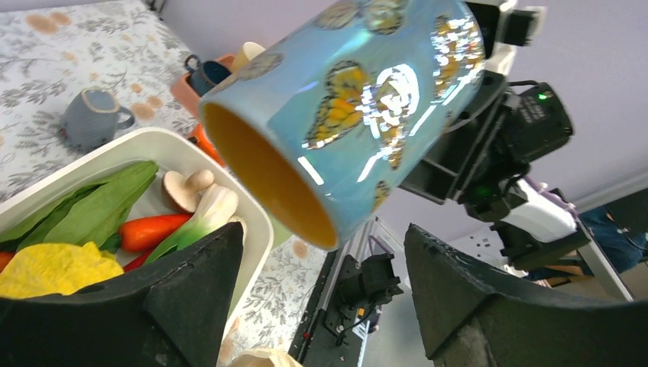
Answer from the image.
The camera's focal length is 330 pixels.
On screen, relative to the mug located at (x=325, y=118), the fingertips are lower.
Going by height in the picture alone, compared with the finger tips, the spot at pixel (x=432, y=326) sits lower.
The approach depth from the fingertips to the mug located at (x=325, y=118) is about 0.2 inches.
